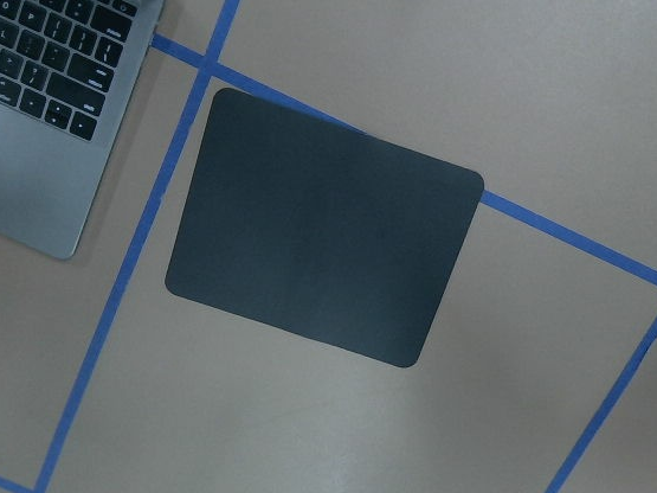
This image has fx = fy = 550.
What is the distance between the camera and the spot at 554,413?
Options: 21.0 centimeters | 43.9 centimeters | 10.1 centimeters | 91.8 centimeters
43.9 centimeters
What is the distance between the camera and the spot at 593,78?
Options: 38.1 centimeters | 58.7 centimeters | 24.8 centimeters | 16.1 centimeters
38.1 centimeters
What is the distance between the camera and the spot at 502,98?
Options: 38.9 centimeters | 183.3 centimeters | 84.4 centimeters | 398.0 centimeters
38.9 centimeters
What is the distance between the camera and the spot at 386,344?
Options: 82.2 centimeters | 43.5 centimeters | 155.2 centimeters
43.5 centimeters
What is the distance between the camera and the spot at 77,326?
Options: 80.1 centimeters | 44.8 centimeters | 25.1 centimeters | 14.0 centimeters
44.8 centimeters
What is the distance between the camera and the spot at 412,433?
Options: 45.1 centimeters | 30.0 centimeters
45.1 centimeters
